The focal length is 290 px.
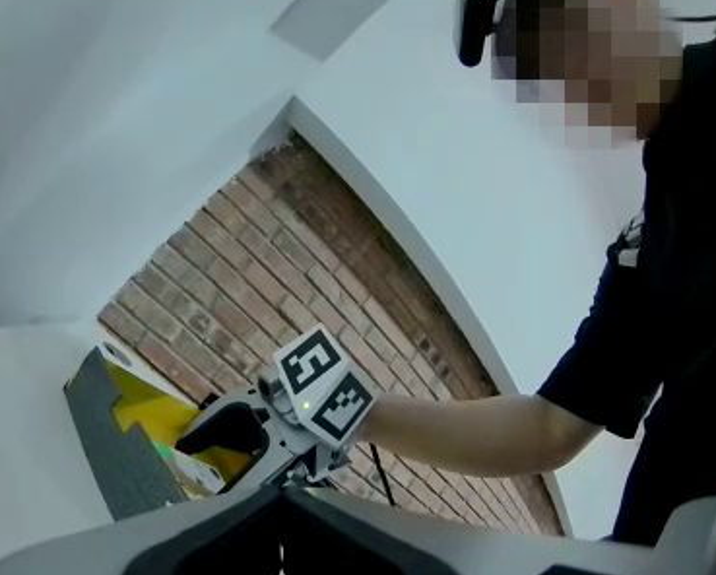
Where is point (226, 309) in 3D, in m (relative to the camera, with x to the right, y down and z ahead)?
(-0.311, 0.047, 0.652)

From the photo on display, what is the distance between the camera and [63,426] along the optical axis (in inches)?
5.81

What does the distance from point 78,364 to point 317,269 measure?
2.001 ft

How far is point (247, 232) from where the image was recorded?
0.71 metres

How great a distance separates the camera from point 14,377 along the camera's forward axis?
0.437 ft

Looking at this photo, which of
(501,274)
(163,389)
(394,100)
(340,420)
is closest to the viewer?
(340,420)

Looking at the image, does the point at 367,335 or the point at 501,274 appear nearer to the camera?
the point at 367,335

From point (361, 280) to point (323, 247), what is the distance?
0.492 feet

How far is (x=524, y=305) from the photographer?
1.07m

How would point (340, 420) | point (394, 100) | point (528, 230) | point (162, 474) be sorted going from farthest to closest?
1. point (528, 230)
2. point (394, 100)
3. point (340, 420)
4. point (162, 474)

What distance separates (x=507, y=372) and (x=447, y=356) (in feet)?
0.71

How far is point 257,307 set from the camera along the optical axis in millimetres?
695

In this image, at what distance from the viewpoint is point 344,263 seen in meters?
0.85

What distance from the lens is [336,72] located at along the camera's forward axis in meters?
0.73

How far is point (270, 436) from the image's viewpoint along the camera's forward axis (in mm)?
225

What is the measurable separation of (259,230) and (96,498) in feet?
2.23

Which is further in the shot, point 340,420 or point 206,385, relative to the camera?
point 206,385

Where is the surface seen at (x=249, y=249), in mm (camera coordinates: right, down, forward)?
(-264, -101, 705)

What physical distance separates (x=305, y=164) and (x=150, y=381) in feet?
2.28

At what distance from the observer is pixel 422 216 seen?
81.7 cm

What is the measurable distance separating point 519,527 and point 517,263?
1501mm

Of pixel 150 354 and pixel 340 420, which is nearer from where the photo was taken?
pixel 340 420

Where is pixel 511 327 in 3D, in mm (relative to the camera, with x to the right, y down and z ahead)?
(534, 121, 1010)
